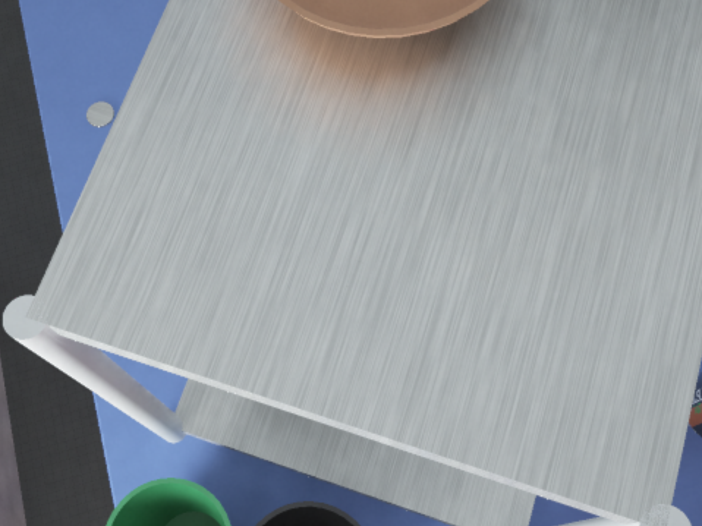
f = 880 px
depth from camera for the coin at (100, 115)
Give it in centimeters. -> 68.7
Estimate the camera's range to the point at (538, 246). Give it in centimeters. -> 34.0
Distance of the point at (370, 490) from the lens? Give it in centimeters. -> 57.8
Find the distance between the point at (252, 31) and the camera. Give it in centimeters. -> 37.2
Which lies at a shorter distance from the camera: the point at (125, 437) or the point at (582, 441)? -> point at (582, 441)
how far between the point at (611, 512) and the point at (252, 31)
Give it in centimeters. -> 23.5
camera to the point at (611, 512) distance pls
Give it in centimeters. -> 30.8
